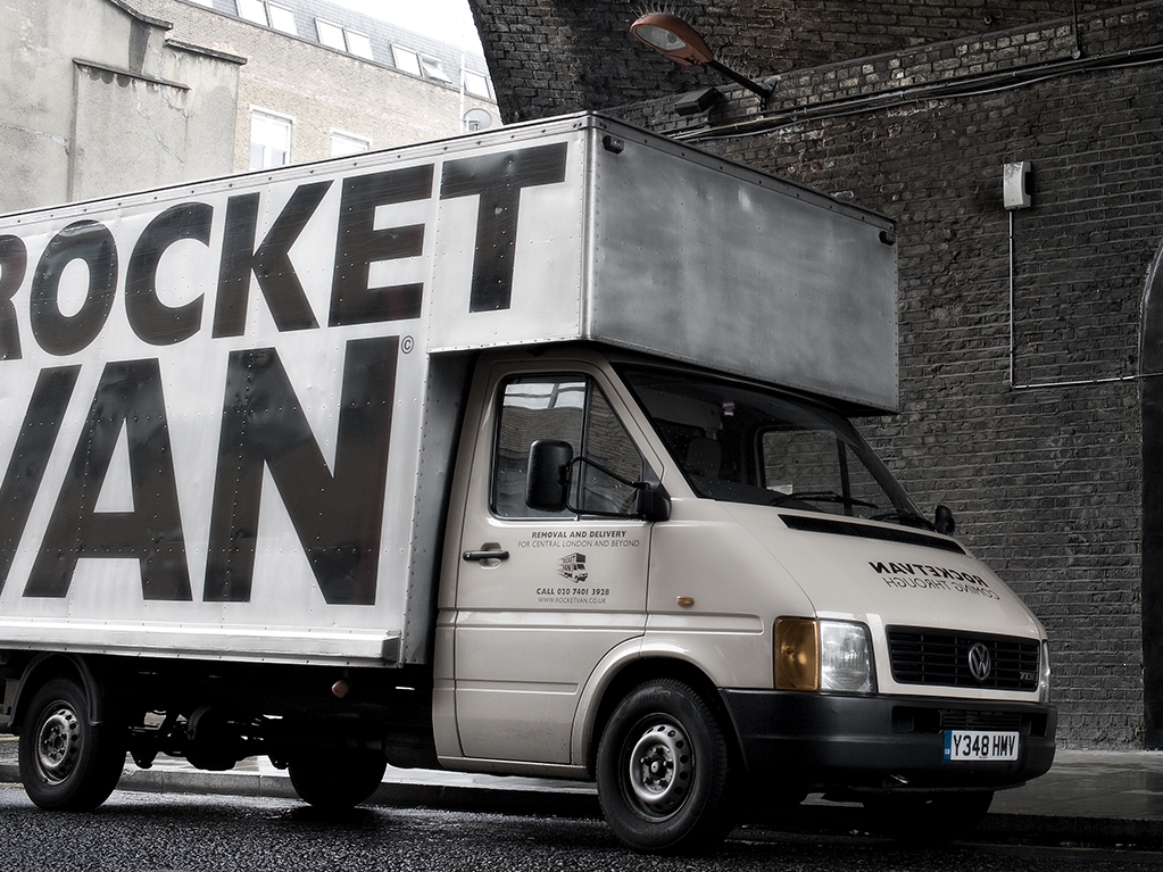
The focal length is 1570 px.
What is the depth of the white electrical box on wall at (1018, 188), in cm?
1234.4
